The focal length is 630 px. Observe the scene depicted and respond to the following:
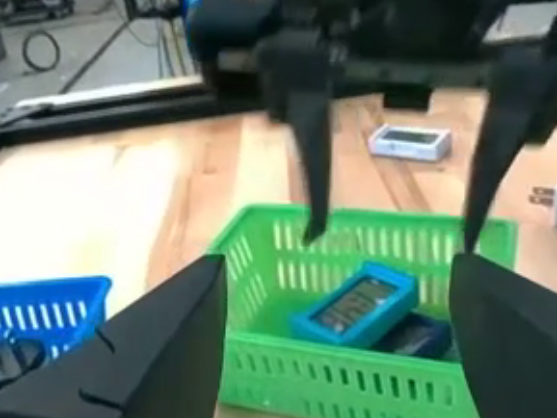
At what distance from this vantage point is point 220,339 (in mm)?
100

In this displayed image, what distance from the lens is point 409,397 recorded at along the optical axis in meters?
0.250

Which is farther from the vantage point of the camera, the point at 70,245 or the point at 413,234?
the point at 70,245

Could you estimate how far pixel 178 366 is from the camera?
2.98 inches

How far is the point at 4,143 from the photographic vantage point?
0.687 metres

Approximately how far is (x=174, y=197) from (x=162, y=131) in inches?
6.25

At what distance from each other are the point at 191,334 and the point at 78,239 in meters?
0.423

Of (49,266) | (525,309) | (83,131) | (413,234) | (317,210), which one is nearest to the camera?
(525,309)

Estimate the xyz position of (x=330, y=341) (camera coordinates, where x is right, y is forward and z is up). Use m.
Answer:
(0.024, 0.290, -0.060)

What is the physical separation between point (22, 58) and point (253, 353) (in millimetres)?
4612

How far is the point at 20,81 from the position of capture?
395.2 cm

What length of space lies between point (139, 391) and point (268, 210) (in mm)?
298

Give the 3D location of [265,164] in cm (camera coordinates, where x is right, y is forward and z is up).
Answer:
(-1.2, 55.1, 4.0)

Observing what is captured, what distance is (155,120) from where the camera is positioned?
2.248 ft

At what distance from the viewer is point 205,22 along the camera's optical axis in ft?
0.820

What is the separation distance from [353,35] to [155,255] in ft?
0.810

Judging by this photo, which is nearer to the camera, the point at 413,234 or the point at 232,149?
the point at 413,234

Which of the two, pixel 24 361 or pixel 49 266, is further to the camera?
pixel 49 266

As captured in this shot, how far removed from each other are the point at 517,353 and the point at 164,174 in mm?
500

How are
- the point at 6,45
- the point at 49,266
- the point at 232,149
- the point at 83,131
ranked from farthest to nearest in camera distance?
1. the point at 6,45
2. the point at 83,131
3. the point at 232,149
4. the point at 49,266

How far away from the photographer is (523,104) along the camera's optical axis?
0.228 metres

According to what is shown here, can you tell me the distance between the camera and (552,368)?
0.075 m

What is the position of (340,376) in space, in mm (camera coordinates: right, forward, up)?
(25, 257, -67)
